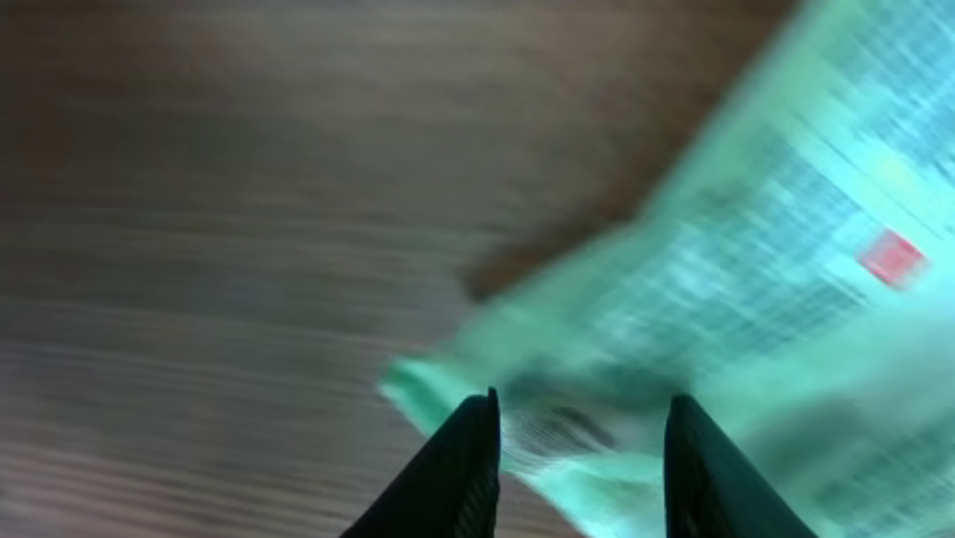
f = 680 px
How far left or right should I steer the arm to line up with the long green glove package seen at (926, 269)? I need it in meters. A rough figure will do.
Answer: Right 0.05 m
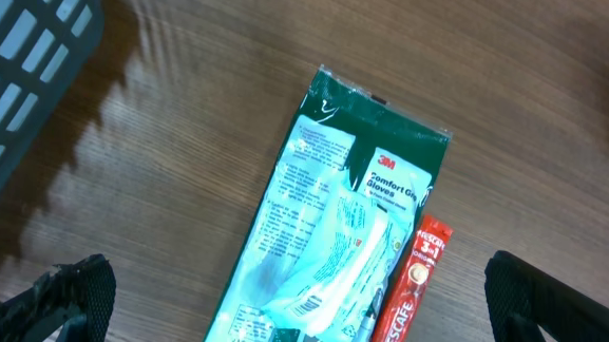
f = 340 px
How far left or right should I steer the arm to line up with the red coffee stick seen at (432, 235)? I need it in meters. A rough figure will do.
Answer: Right 0.11 m
